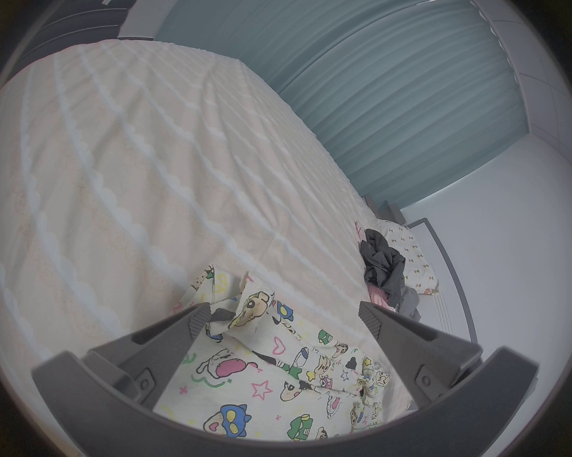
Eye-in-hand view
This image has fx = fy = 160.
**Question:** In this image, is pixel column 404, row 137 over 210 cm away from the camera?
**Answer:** No.

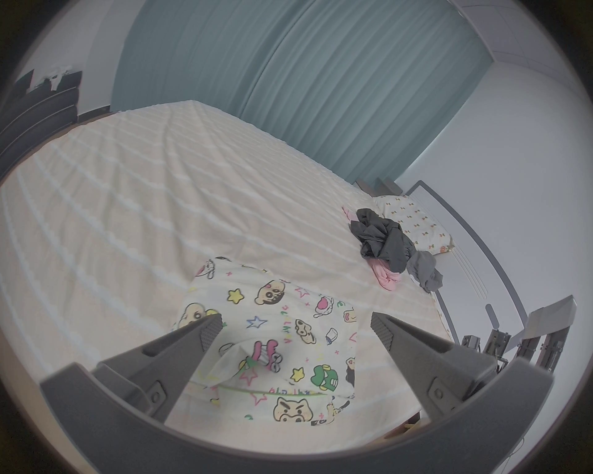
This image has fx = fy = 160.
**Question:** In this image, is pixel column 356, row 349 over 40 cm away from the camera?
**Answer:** No.

